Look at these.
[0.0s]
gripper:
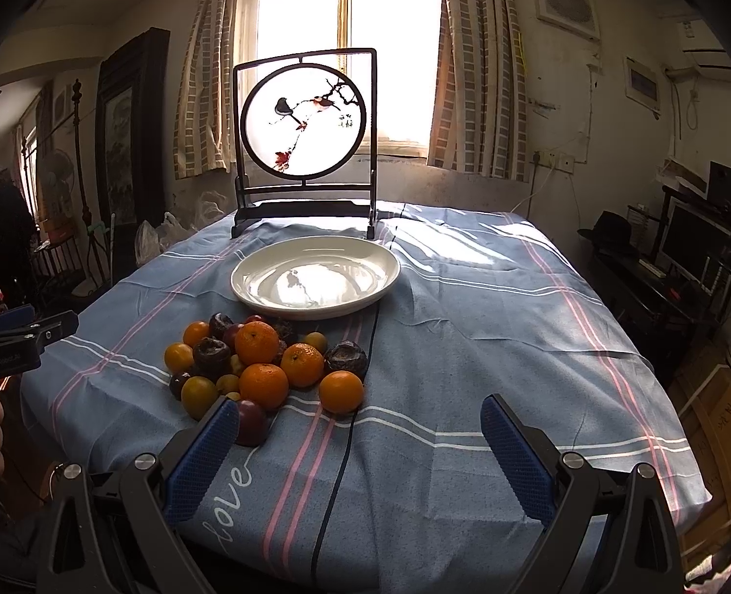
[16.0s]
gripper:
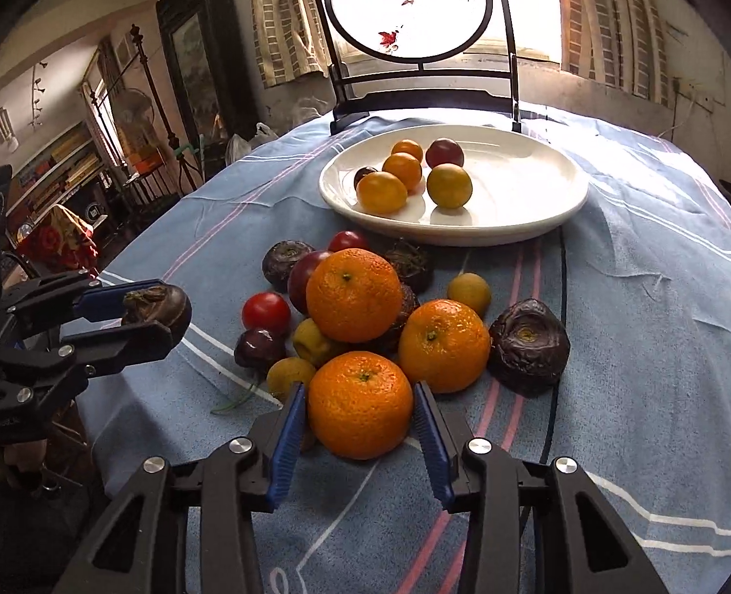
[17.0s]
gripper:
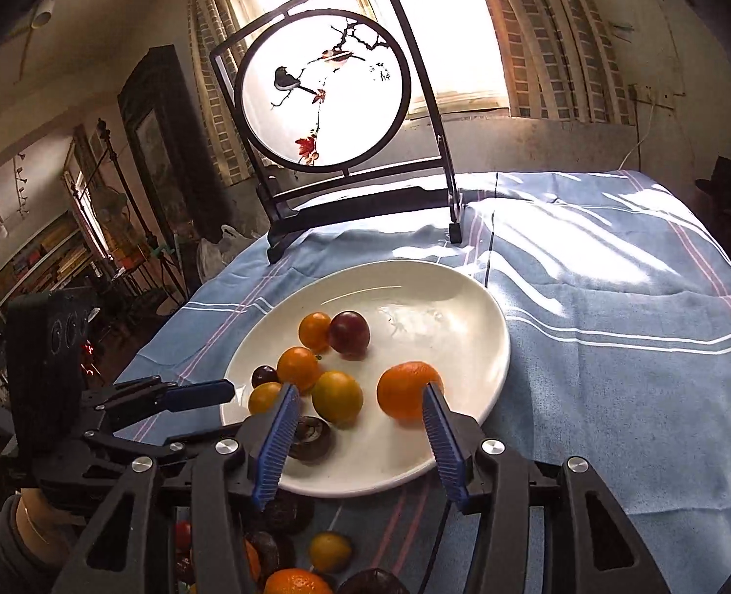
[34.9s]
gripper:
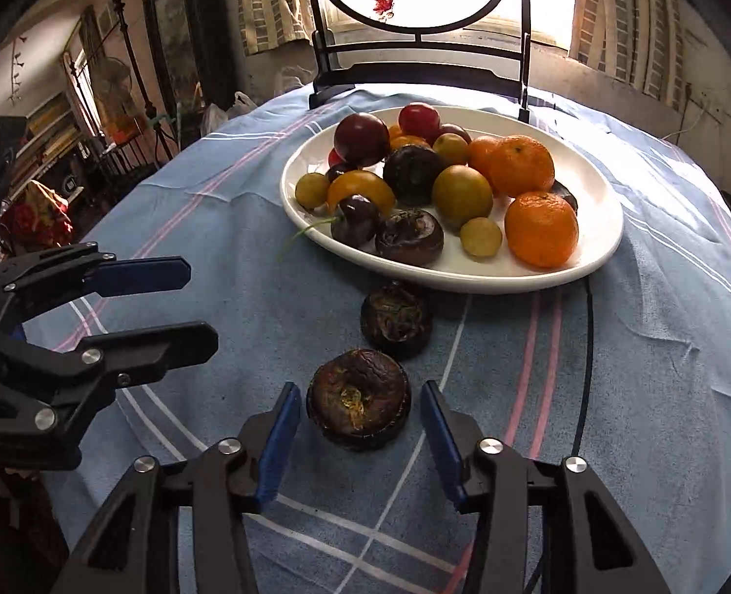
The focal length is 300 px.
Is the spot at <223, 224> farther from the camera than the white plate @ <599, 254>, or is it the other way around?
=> spot at <223, 224>
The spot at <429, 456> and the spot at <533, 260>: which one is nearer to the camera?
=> spot at <429, 456>
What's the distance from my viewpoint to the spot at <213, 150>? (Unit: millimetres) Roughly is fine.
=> 351
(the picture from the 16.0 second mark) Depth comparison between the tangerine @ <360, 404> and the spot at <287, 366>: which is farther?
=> spot at <287, 366>
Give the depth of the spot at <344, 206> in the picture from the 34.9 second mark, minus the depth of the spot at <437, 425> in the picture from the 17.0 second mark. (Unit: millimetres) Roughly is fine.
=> 56
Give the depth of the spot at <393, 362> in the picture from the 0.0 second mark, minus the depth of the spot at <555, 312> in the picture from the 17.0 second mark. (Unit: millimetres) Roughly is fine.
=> 56
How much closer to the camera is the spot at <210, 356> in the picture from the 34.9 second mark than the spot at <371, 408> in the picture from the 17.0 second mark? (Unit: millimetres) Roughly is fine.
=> 122
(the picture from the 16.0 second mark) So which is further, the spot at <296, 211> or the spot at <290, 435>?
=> spot at <296, 211>
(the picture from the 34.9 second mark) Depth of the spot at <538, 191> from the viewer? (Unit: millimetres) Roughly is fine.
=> 145
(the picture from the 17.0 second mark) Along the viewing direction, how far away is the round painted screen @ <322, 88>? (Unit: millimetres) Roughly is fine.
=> 397
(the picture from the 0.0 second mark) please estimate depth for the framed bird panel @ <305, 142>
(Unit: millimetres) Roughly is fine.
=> 643
